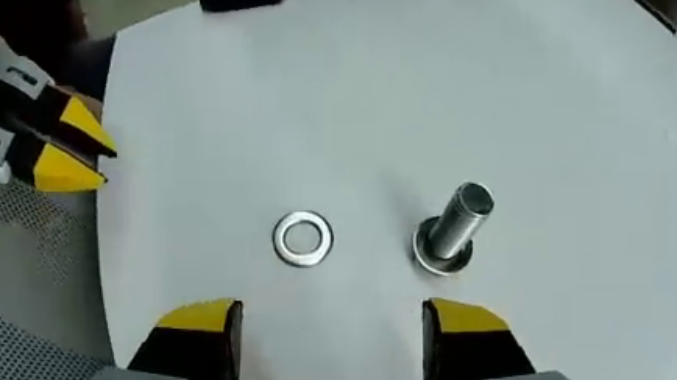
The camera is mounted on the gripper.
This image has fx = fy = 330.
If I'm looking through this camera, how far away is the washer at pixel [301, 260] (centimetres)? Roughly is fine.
19
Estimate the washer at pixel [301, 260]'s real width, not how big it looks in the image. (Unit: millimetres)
35
